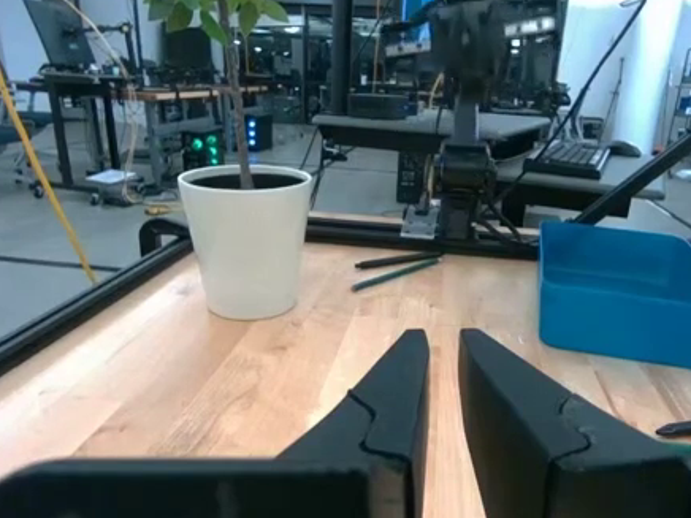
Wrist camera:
- I want to know how far point [485, 18] is from the camera.
- Its depth is about 0.483 metres.
- Which is the more distant of point [433, 390] and point [568, 149]?
- Farther: point [568, 149]
- Of the two, point [167, 203] and point [557, 322], which one is farther back?
- I'd go with point [167, 203].
